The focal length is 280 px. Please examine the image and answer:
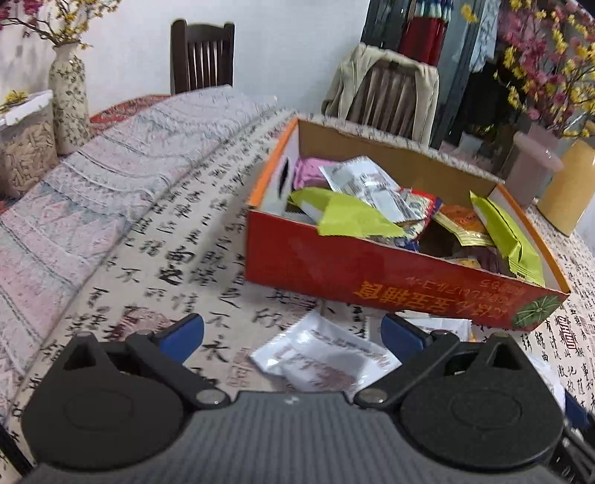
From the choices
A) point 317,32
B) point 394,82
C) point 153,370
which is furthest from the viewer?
point 317,32

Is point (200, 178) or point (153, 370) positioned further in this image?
point (200, 178)

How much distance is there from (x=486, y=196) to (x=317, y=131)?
11.03 inches

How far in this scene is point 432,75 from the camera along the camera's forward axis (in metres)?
1.020

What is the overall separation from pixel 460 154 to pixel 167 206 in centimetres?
356.2

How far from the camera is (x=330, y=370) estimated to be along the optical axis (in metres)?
0.156

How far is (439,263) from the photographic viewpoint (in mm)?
169

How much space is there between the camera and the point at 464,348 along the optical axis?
80 millimetres

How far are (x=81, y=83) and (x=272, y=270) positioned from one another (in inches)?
17.09

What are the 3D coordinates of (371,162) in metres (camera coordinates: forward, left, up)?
(0.306, -0.091, 0.099)

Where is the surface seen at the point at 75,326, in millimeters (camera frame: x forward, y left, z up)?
(155, 164, -60)

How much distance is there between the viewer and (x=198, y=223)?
0.854 feet

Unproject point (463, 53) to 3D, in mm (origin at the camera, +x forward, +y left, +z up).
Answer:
(1451, -1314, 1500)

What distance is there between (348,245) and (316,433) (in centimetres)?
13.4

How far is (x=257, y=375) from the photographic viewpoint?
0.165 metres

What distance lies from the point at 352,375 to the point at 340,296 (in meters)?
0.070

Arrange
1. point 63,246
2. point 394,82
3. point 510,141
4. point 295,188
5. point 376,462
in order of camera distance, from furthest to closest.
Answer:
point 510,141
point 394,82
point 295,188
point 63,246
point 376,462

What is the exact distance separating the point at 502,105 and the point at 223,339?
358.0 centimetres

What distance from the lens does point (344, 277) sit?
19.5 centimetres

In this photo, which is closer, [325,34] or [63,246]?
[63,246]

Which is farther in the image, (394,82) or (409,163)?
(394,82)

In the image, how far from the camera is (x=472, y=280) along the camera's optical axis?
175 millimetres

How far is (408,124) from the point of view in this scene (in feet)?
3.942
